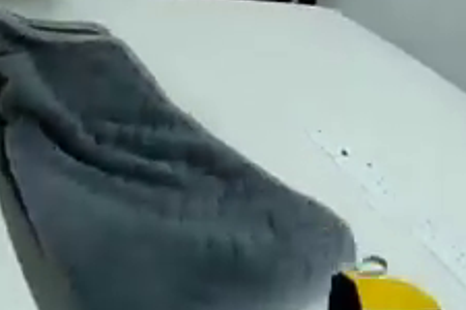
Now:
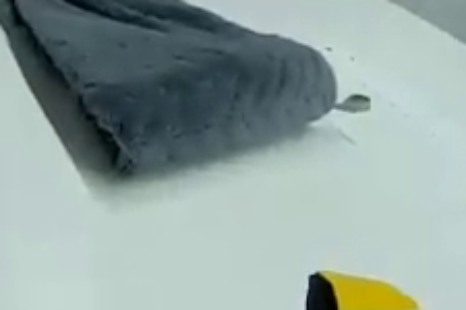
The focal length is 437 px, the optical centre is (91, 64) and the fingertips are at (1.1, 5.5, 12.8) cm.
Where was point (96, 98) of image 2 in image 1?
out of view
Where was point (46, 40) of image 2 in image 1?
[37, 222]
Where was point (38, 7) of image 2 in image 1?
[29, 161]
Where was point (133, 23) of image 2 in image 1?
[136, 179]
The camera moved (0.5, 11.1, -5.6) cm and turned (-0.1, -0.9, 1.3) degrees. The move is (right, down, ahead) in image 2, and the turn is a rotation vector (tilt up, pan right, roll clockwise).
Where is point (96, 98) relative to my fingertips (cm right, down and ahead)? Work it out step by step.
In image 1: out of view, so can't triangulate
Estimated depth ~ 24.2 cm
Right of the camera = (x - centre x) * depth / focal length = (96 - 91) * 24.2 / 437 = 0.3 cm
Down from the camera = (y - centre y) * depth / focal length = (98 - 64) * 24.2 / 437 = 1.9 cm
Offset = (right, down, depth) - fingertips = (0.3, 1.9, 24.2) - (1.1, 5.5, 12.8) = (-0.8, -3.6, 11.4) cm
Between the fingers? no
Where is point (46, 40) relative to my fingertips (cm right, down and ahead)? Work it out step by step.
In image 1: (37, 222)
Lens distortion: small
With the camera's turn undone = (37, 222) rotated by (0.1, 0.9, -1.3) degrees = (48, 222)
Shift in y = 222 - 40 = 182 px
Pixels from centre = 222 - 64 = 158 px
Depth = (focal length * move down - pixels from centre * move ahead) / shift = (437 * 11.1 - 158 * (-5.6)) / 182 = (4850.7 - (-884.8)) / 182 = 5735.5 / 182 = 31.5 cm
Right of the camera = (x - centre x) * depth / focal length = (46 - 91) * 31.5 / 437 = -3.2 cm
Down from the camera = (y - centre y) * depth / focal length = (40 - 64) * 31.5 / 437 = -1.7 cm
Offset = (right, down, depth) - fingertips = (-3.2, -1.7, 31.5) - (1.1, 5.5, 12.8) = (-4.3, -7.2, 18.7) cm
Between the fingers? no
